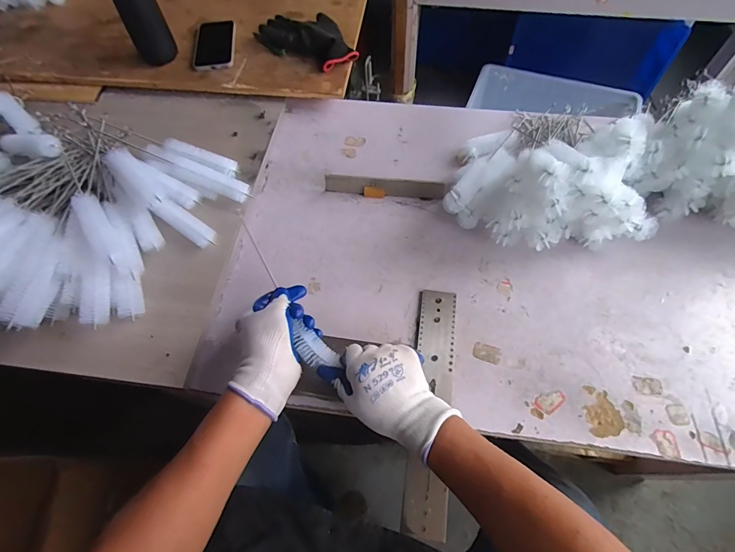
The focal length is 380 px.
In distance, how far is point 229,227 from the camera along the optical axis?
58.7 centimetres

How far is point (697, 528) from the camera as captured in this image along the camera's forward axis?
982 mm

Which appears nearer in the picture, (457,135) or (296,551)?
(296,551)

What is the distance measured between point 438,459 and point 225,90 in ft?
2.437

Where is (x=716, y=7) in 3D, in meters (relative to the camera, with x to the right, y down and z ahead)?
(1.011, -0.777, 1.086)

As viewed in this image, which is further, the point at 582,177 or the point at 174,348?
the point at 174,348

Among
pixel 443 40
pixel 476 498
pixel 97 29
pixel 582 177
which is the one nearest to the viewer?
pixel 476 498

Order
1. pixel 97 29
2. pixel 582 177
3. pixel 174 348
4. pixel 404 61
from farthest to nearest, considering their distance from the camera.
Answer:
pixel 404 61 > pixel 97 29 > pixel 174 348 > pixel 582 177

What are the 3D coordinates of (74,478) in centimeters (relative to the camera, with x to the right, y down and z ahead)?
(-49.1, 33.8, 64.4)

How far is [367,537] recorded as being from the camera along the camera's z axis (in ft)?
1.771

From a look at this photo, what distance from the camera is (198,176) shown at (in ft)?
2.027

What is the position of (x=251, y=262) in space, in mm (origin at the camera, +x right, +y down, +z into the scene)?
(-188, -23, 617)

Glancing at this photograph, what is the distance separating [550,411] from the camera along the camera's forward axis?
482 millimetres

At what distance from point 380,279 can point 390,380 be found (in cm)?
18.5

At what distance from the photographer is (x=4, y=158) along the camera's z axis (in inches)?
23.21

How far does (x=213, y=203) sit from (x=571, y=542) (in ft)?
1.974

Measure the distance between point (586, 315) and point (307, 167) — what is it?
0.512 metres

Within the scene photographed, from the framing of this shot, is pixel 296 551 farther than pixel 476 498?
Yes

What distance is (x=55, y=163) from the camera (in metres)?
0.583

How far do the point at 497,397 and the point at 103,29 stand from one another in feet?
3.488

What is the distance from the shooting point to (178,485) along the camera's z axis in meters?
0.352

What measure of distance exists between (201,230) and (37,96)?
54.2 centimetres

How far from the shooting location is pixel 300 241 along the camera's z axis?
2.013 feet
